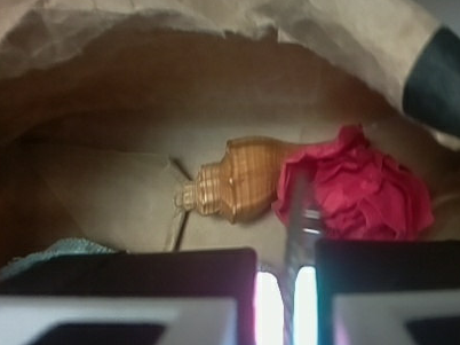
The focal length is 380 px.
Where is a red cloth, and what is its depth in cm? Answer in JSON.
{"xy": [370, 198], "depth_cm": 13.1}
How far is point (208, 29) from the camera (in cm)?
9.3
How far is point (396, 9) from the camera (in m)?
0.069
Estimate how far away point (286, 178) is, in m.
0.142
